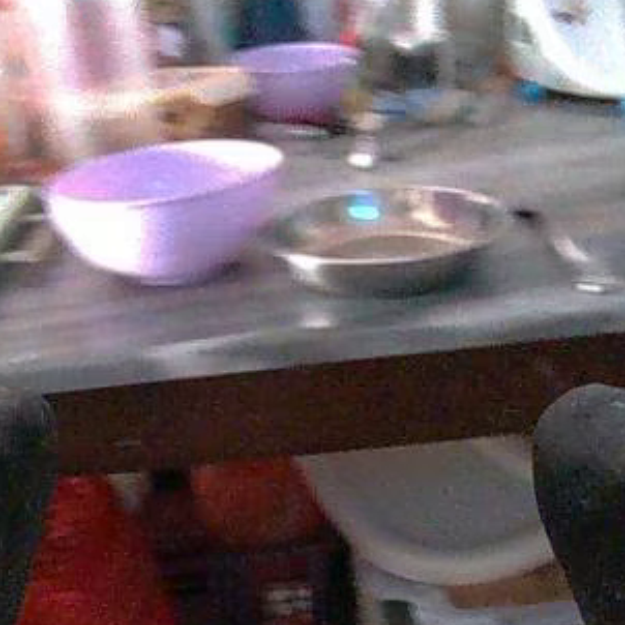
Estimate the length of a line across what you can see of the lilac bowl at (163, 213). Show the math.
Physical size: about 12.4 cm
Opposite edges: (55, 225), (271, 203)
Size in pixels = sqrt((271 - 55)^2 + (225 - 203)^2) = 217 px
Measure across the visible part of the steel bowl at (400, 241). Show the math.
Physical size: about 13.0 cm
Opposite edges: (265, 241), (493, 241)
Size in pixels = 493 - 265 = 228 px
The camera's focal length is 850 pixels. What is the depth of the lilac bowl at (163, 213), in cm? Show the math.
Distance from the camera = focal length * physical size / size in pixels = 850 * 12.4 / 217 = 48.6 cm
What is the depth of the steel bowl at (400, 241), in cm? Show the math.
Distance from the camera = focal length * physical size / size in pixels = 850 * 13.0 / 228 = 48.5 cm
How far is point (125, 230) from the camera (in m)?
0.462
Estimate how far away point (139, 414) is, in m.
0.444
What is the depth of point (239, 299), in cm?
47.7
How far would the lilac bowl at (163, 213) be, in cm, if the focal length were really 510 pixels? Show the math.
Distance from the camera = focal length * physical size / size in pixels = 510 * 12.4 / 217 = 29.1 cm
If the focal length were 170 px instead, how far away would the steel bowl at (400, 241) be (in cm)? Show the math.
Distance from the camera = focal length * physical size / size in pixels = 170 * 13.0 / 228 = 9.7 cm
